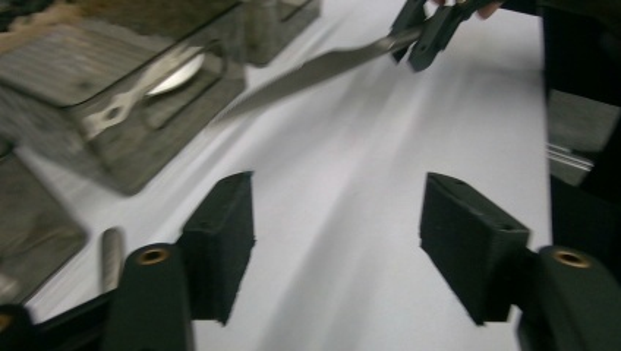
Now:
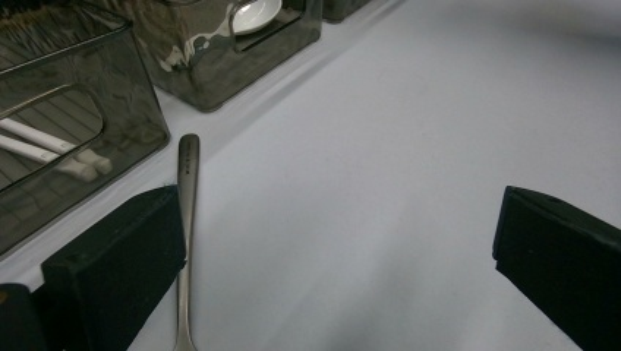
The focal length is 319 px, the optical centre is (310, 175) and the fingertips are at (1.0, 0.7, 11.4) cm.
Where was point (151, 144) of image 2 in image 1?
[65, 249]
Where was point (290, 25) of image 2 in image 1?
[212, 85]
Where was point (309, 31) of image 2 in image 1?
[235, 83]
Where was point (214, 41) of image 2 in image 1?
[123, 127]
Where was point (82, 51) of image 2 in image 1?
out of view
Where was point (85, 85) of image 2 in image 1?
out of view
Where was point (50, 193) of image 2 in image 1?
out of view
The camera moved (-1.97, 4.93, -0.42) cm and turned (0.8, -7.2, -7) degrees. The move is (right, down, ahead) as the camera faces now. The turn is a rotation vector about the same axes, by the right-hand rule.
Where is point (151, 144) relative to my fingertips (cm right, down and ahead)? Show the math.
Match in image 1: (65, 249)
Lens distortion: small
With the camera's turn undone = (65, 249) rotated by (-0.8, 7.2, 7) degrees = (116, 222)
Shift in y = 222 - 144 = 78 px
Pixels from centre = 222 - 175 = 47 px
Depth = (focal length * move down - pixels from centre * move ahead) / shift = (319 * 4.93 - 47 * (-0.42)) / 78 = (1572.67 - (-19.74)) / 78 = 1592.41 / 78 = 20.4 cm
Right of the camera = (x - centre x) * depth / focal length = (151 - 310) * 20.4 / 319 = -10.2 cm
Down from the camera = (y - centre y) * depth / focal length = (144 - 175) * 20.4 / 319 = -2.0 cm
Offset = (right, down, depth) - fingertips = (-10.2, -2.0, 20.4) - (1.0, 0.7, 11.4) = (-11.2, -2.7, 9.0) cm
Is that point where the fingertips would close? no
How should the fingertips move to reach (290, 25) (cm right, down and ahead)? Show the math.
Match in image 1: (212, 85)
Lens distortion: small
With the camera's turn undone = (212, 85) rotated by (-0.8, 7.2, 7) degrees = (266, 84)
Shift in y = 84 - 25 = 59 px
Pixels from centre = 84 - 175 = -91 px
Depth = (focal length * move down - pixels from centre * move ahead) / shift = (319 * 4.93 - (-91) * (-0.42)) / 59 = (1572.67 - 38.22) / 59 = 1534.45 / 59 = 26.0 cm
Right of the camera = (x - centre x) * depth / focal length = (290 - 310) * 26.0 / 319 = -1.6 cm
Down from the camera = (y - centre y) * depth / focal length = (25 - 175) * 26.0 / 319 = -12.2 cm
Offset = (right, down, depth) - fingertips = (-1.6, -12.2, 26.0) - (1.0, 0.7, 11.4) = (-2.6, -12.9, 14.6) cm
Is that point where the fingertips would close? no
